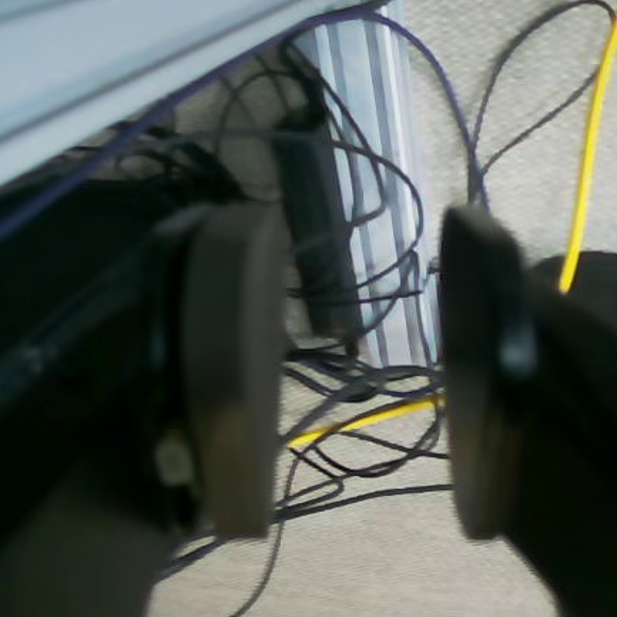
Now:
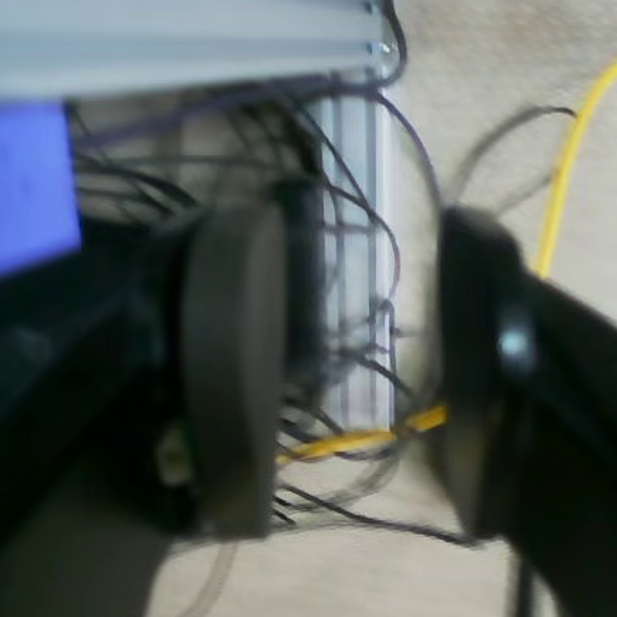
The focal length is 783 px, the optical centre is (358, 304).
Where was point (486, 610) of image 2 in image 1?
hidden
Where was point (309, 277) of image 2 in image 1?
[327, 224]
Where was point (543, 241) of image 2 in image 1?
[582, 157]
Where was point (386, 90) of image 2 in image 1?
[386, 7]
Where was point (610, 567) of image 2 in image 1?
on the gripper
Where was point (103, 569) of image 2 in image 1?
on the gripper
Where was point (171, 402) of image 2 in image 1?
on the gripper
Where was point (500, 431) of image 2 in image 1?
on the gripper
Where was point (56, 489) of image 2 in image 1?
on the gripper
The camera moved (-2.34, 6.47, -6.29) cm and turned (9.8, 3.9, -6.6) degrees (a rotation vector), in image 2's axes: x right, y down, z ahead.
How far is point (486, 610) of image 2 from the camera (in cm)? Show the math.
In image 1: hidden, so can't triangulate
Estimated depth ≈ 83.8 cm
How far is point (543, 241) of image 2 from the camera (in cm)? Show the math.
In image 1: (582, 157)
Lens distortion: small
Without the rotation = (582, 157) rotated by (-9.8, -3.9, 6.6) degrees = (530, 316)
Shift in y = 316 − 241 = 75 px
Pixels from centre = 316 − 304 = 12 px
Depth = (focal length × move down − pixels from centre × move ahead) ÷ shift = (783 × 6.47 − 12 × (-6.29)) ÷ 75 = (5066.01 − (-75.48)) ÷ 75 = 5141.49 ÷ 75 = 68.6 cm
